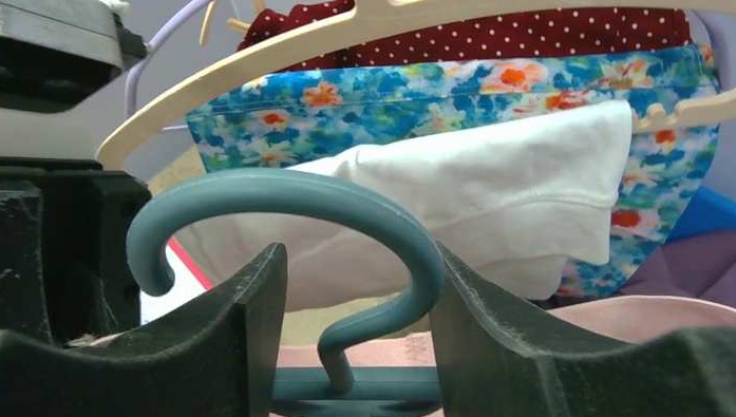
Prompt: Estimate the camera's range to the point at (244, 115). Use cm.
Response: 31.6 cm.

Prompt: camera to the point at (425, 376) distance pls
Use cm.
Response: I'd say 14.0 cm.

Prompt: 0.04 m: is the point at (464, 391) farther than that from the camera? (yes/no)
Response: Yes

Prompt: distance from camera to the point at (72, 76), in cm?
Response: Its depth is about 13.8 cm.

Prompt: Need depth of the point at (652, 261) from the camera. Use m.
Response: Roughly 0.482 m.

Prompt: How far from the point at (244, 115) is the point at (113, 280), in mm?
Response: It comes to 176 mm.

